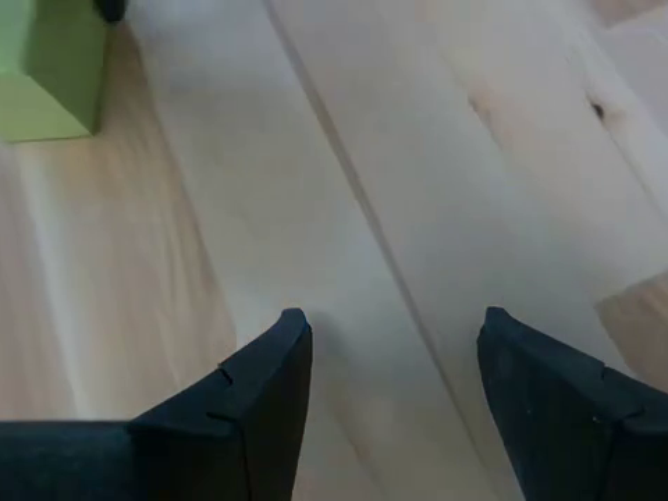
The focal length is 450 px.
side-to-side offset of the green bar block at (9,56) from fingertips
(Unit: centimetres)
9.5 to the left
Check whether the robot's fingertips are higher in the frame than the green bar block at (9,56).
no
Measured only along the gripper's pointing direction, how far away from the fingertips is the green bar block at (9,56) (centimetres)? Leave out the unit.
2.4
